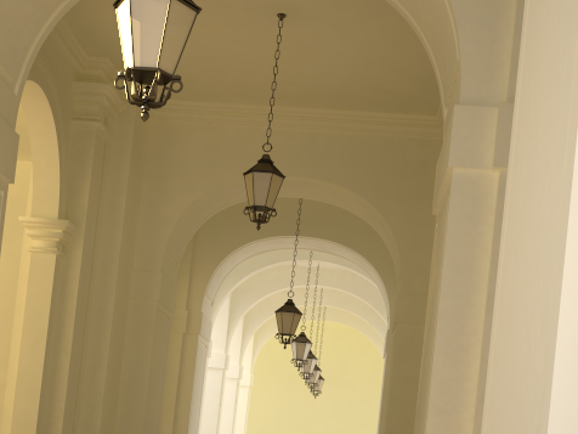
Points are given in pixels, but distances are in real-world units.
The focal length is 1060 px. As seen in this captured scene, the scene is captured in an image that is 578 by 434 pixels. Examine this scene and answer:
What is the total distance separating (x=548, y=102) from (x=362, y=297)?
26.2 m

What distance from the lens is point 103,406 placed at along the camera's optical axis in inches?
584

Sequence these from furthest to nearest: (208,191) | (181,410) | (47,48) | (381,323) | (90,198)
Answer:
(381,323), (181,410), (208,191), (90,198), (47,48)

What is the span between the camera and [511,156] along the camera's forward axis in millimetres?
4210

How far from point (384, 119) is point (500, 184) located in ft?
29.6

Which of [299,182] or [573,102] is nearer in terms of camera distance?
[573,102]

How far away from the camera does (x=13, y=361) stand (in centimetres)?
1417

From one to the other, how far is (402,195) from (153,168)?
12.4ft

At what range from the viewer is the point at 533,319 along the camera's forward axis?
3.16 m

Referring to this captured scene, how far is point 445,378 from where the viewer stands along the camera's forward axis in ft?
23.5

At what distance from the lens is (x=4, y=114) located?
29.3 ft

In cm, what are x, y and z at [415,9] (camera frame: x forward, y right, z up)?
(881, 97, 157)

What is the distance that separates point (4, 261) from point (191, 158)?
20.9ft

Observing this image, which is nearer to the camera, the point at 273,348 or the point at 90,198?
the point at 90,198

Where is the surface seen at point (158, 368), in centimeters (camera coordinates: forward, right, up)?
(1654, -204, -236)

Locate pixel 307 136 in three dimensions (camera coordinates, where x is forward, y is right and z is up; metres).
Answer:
(16.46, 0.26, 1.16)

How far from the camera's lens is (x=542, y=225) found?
3.24 metres

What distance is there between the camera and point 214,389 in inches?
1148

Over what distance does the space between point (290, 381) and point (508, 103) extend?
116ft

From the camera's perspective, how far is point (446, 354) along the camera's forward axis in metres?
7.21

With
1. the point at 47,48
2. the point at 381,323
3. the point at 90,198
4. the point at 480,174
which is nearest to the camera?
the point at 480,174

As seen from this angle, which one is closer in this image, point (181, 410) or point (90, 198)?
point (90, 198)

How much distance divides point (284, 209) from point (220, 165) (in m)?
4.57
